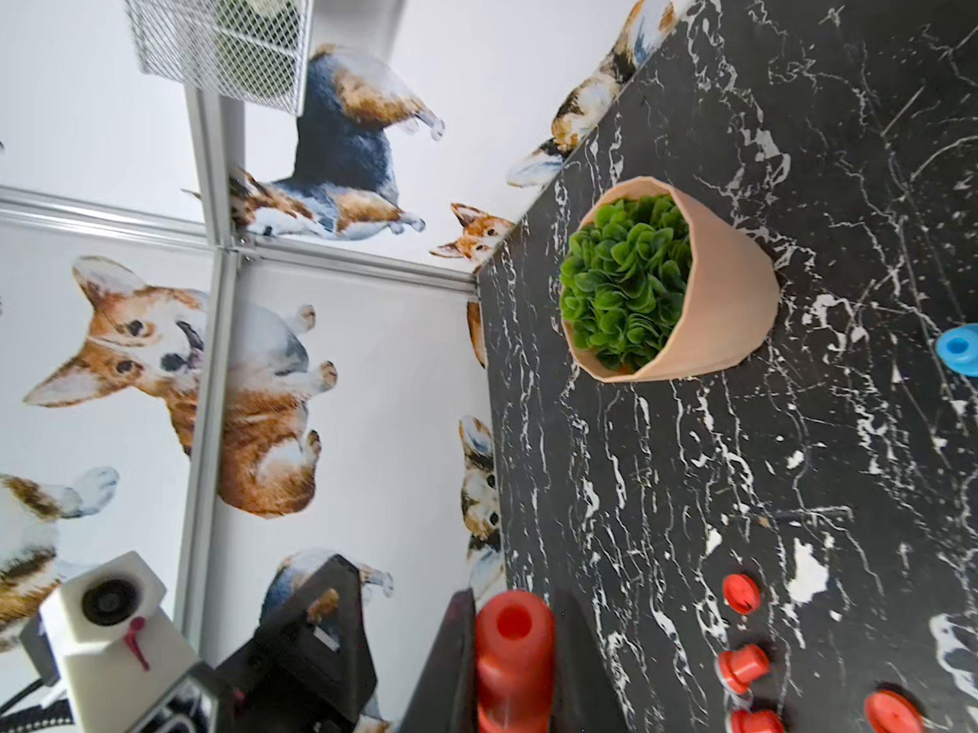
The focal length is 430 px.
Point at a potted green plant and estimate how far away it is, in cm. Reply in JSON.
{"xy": [669, 285], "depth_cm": 29.6}
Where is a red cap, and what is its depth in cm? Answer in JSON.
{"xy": [904, 717], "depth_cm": 24.9}
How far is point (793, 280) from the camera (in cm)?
32.1
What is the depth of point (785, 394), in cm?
32.1
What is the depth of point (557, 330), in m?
0.58
